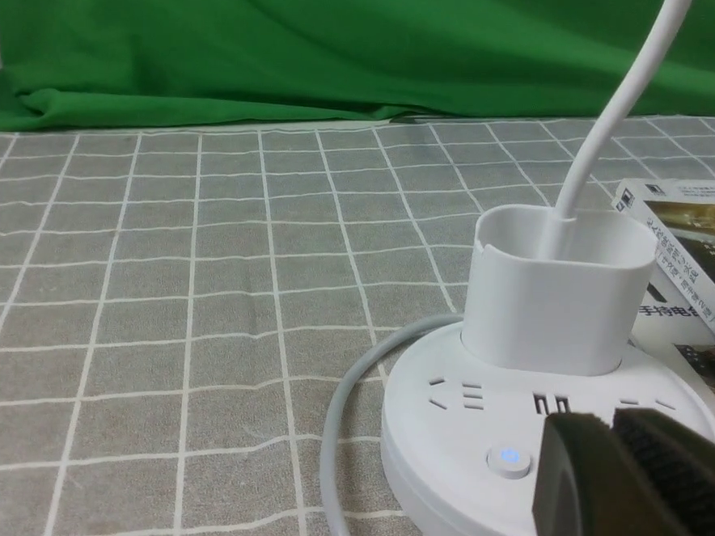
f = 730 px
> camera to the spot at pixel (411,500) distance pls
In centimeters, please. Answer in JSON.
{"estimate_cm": 27.6}
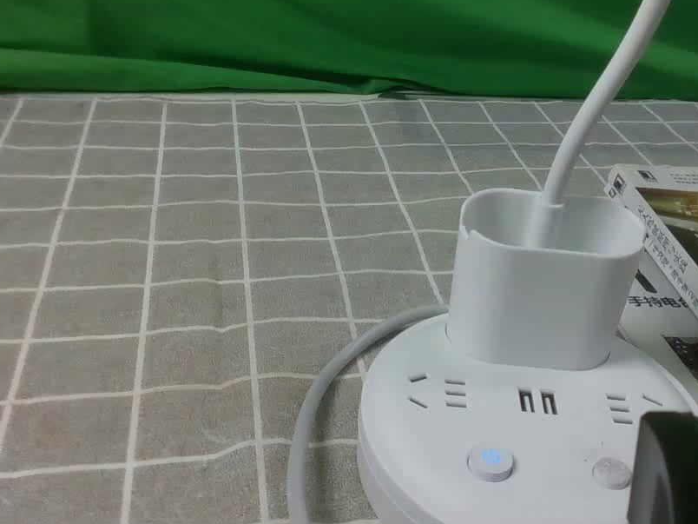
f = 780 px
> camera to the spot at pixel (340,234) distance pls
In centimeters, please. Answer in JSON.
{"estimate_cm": 44.7}
